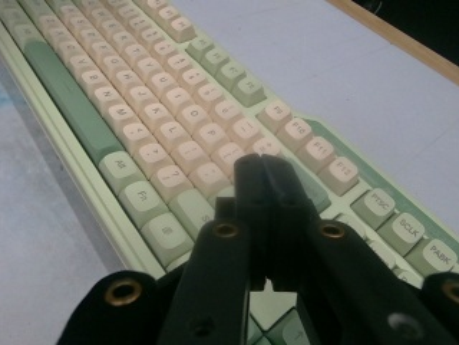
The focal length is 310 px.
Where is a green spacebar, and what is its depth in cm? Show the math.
Position in the image: (96, 138)
Opposite edges: (58, 108), (82, 91)
Size in the image = √((82 − 58)² + (108 − 91)²) = 29 px
Real size ≈ 1.7 cm
Distance = focal length × real size / size in the image = 310 × 1.7 / 29 = 18.2 cm
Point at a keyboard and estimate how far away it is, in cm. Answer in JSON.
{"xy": [151, 107], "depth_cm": 19.5}
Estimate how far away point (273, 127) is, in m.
0.20
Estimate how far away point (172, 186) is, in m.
0.16
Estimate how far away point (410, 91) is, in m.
0.32
